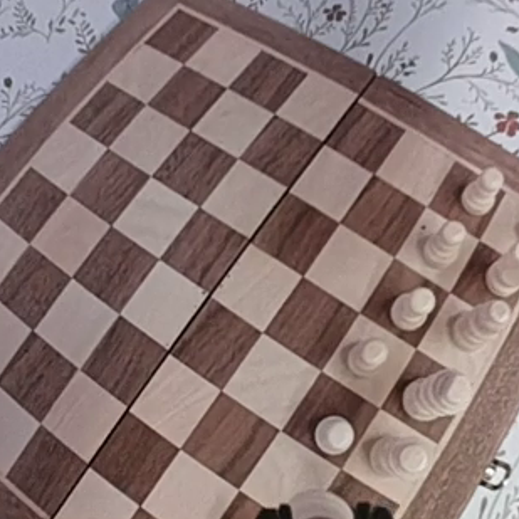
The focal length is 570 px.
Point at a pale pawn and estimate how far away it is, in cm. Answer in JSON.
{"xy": [435, 395], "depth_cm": 22.6}
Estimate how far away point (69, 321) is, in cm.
23.8
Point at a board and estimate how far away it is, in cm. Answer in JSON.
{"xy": [115, 336], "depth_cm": 23.7}
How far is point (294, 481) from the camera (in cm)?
22.2
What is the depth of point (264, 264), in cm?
25.3
